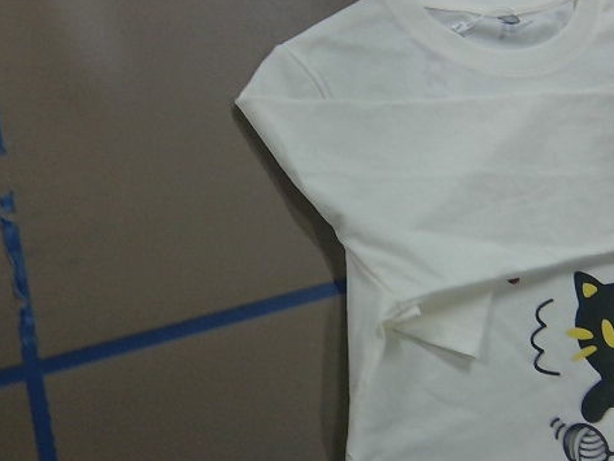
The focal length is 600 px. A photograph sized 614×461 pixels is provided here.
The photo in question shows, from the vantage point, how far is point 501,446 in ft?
1.237

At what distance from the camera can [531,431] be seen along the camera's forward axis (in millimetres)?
385

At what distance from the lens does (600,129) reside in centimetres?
48.5

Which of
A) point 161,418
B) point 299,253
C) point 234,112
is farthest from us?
point 234,112

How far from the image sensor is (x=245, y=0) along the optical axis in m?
0.463

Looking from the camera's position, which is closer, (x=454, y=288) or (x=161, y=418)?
(x=161, y=418)

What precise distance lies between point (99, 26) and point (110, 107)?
67mm

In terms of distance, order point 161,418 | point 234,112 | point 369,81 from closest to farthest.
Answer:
point 161,418 → point 234,112 → point 369,81

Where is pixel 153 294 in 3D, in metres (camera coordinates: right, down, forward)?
(-0.095, 0.040, 0.373)

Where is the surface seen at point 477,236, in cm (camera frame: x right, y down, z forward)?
(11.9, 0.5, 42.6)

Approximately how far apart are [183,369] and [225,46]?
9.31 inches

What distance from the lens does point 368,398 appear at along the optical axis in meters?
0.372

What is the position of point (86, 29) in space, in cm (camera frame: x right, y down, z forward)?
(-15.8, -14.4, 42.7)

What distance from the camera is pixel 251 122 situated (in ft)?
1.395

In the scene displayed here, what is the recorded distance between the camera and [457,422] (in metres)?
0.377

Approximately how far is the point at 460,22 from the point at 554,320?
0.248 metres

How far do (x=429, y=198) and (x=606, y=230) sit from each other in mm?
136

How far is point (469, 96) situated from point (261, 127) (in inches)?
6.60

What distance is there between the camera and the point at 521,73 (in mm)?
490

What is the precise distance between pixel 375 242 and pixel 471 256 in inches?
2.68

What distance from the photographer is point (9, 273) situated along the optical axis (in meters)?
0.360

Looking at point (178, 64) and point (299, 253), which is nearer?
point (299, 253)

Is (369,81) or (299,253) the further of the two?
(369,81)
